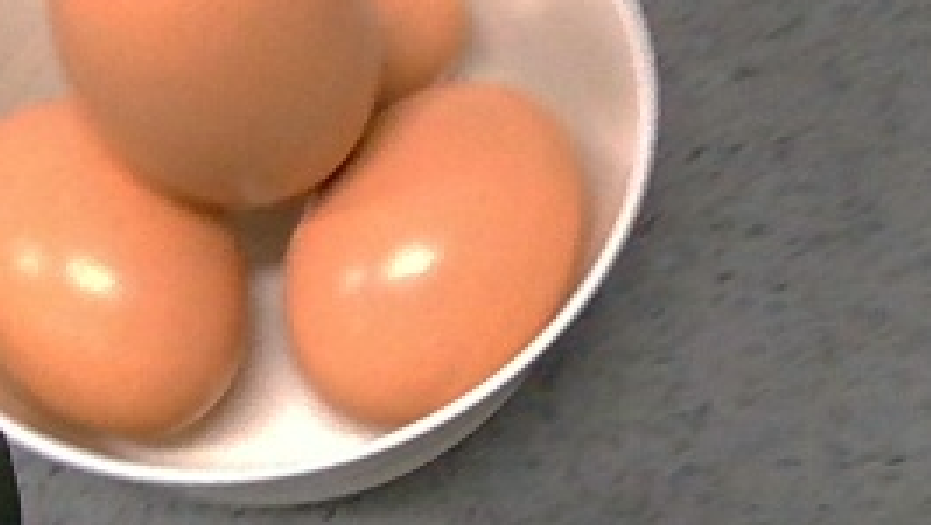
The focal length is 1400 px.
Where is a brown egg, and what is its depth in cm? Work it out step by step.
Location: (432, 260)
Endpoints: (327, 396), (547, 111)
Size in the image = sqrt((547 - 327)^2 + (396 - 111)^2) = 360 px
Physical size: about 5.3 cm
Depth = focal length * physical size / size in the image = 1400 * 5.3 / 360 = 20.6 cm
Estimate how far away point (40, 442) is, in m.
0.177
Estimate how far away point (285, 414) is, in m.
0.217
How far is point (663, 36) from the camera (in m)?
0.266
